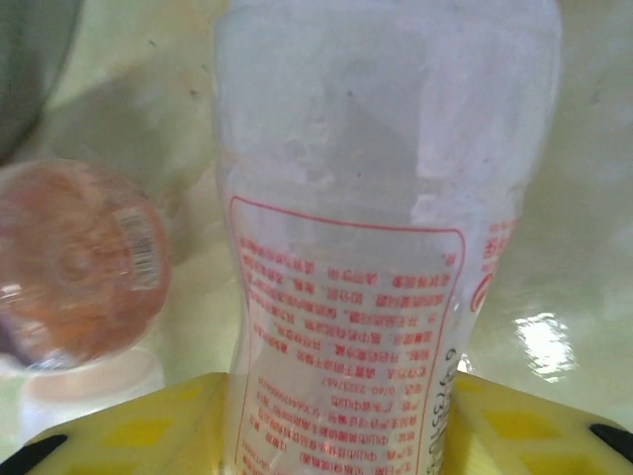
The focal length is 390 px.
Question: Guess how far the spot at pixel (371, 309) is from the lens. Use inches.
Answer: 2.4 inches

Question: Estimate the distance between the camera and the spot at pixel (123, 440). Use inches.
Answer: 2.6 inches

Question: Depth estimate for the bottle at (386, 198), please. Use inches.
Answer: 2.4 inches

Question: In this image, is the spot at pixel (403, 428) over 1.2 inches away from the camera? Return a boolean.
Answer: true

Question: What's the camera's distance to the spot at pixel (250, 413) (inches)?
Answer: 2.8 inches

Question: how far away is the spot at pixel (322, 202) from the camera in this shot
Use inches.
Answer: 2.5 inches

